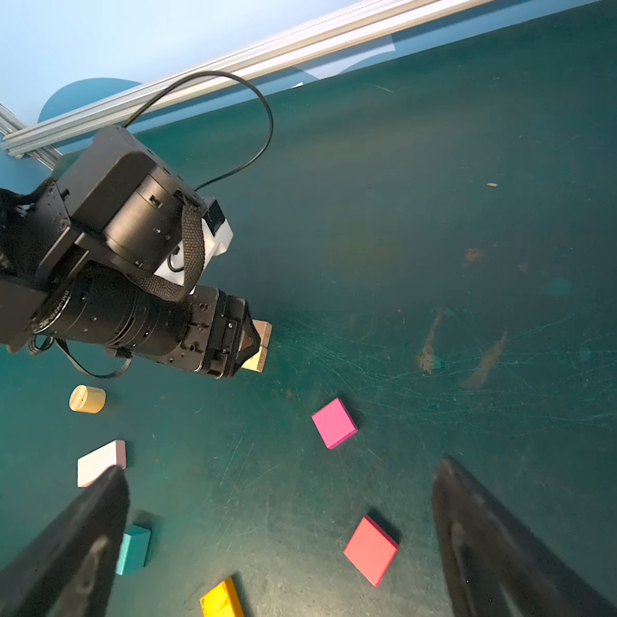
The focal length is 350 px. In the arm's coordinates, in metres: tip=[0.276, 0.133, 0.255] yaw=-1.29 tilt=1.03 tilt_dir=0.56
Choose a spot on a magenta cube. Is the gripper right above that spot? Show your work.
Magenta cube: at (334, 422)
Where the gripper would land: (390, 484)
Error right in the image ~ -0.039 m
Error up in the image ~ 0.047 m
Image right, in the arm's axes = (cos(yaw), sin(yaw)) = (cos(-1.29), sin(-1.29)) = (0.277, -0.961)
Image up, in the arm's axes = (-sin(yaw), cos(yaw)) = (0.961, 0.277)
Move = error right * image right + error up * image up = -0.039 * (0.277, -0.961) + 0.047 * (0.961, 0.277) = (0.034, 0.050) m
New position = tip + move = (0.276, 0.133) + (0.034, 0.050) = (0.310, 0.183) m
Length of the move = sqrt(0.034**2 + 0.050**2) = 0.060 m
Lined up (within 0.02 m)? 0.060 >= 0.02, so no
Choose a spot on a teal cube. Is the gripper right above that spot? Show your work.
Teal cube: at (135, 543)
Where the gripper would land: (390, 484)
Error right in the image ~ -0.250 m
Error up in the image ~ -0.047 m
Image right, in the arm's axes = (cos(yaw), sin(yaw)) = (cos(-1.29), sin(-1.29)) = (0.277, -0.961)
Image up, in the arm's axes = (-sin(yaw), cos(yaw)) = (0.961, 0.277)
Move = error right * image right + error up * image up = -0.250 * (0.277, -0.961) + (-0.047) * (0.961, 0.277) = (-0.114, 0.227) m
New position = tip + move = (0.276, 0.133) + (-0.114, 0.227) = (0.162, 0.360) m
Length of the move = sqrt((-0.114)**2 + 0.227**2) = 0.254 m
Lined up (within 0.02 m)? 0.254 >= 0.02, so no
